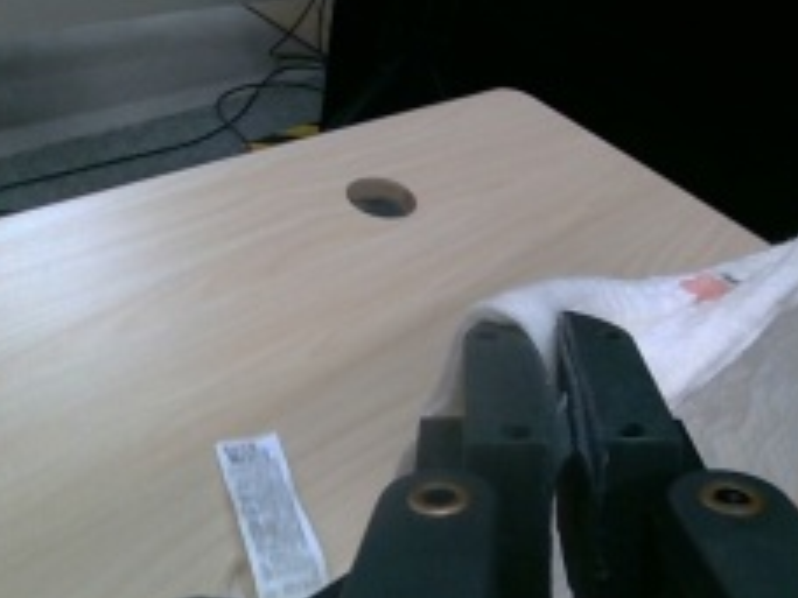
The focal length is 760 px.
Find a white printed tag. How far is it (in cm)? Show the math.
Pixel: (281, 543)
Edges: (242, 531), (302, 514)
Span in pixels = sqrt((302 - 242)^2 + (531 - 514)^2) = 62 px
Real span ≈ 2.6 cm
Distance from the camera = focal length * real span / span in pixels = 760 * 2.6 / 62 = 31.9 cm
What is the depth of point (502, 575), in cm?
7.9
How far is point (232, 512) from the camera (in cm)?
32.7
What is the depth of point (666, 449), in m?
0.078
